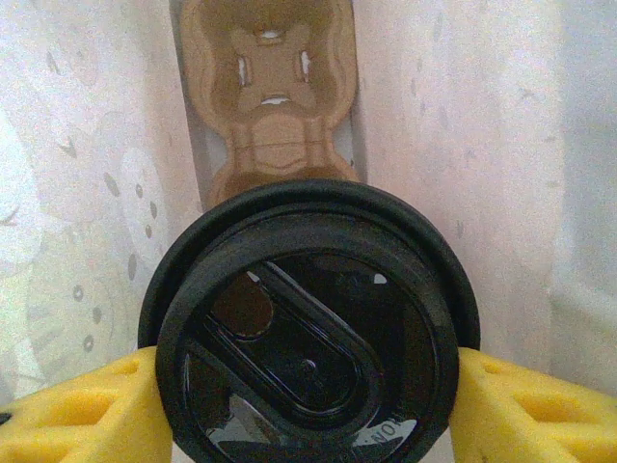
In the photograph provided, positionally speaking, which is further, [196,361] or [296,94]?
[296,94]

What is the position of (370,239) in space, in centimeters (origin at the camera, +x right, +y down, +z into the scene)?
(1.2, 0.2, 7.9)

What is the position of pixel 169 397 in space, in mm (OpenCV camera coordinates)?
(-32, 38, 84)

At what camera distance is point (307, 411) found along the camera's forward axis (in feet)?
0.286

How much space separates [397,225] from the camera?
0.090 meters

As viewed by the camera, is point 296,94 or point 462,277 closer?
point 462,277

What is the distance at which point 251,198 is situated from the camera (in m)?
0.089

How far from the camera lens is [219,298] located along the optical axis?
0.083 metres

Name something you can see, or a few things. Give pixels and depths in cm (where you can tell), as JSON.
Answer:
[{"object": "black-lidded takeout coffee", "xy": [308, 338], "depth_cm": 8.5}, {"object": "brown pulp carrier", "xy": [275, 107]}]

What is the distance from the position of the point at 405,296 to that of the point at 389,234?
0.015 metres

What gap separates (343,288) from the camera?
83 millimetres

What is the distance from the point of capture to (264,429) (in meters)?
0.087

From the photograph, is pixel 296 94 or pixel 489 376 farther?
pixel 296 94

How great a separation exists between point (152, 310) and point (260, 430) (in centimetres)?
3.9

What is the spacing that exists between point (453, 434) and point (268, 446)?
0.148ft

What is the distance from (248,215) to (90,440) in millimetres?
52

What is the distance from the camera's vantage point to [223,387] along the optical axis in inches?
3.33

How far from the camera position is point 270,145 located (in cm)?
25.4
